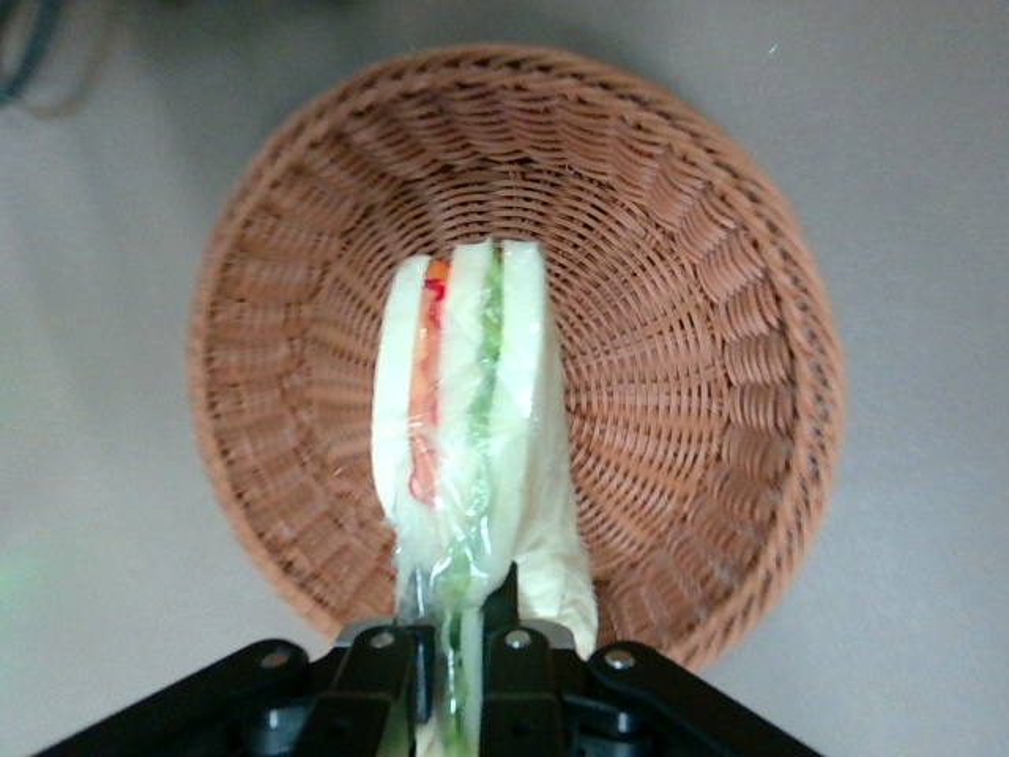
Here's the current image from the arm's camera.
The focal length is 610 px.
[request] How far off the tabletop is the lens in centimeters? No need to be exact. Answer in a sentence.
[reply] The camera is at 30 centimeters.
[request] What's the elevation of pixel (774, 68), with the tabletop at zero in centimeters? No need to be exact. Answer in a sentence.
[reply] Its height is 0 centimeters.
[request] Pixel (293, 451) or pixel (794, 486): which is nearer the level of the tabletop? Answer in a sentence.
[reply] Pixel (293, 451) is lower.
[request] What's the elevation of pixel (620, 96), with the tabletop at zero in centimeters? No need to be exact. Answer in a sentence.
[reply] Its height is 5 centimeters.
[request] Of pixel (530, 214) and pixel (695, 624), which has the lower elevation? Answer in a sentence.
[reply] Pixel (530, 214) is lower.
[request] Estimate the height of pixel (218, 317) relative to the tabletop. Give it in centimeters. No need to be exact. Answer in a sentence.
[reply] It's 5 centimeters up.
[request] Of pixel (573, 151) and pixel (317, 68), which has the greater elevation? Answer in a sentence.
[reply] Pixel (573, 151) is higher.
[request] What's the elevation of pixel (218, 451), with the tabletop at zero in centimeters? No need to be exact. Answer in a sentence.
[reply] Its height is 5 centimeters.
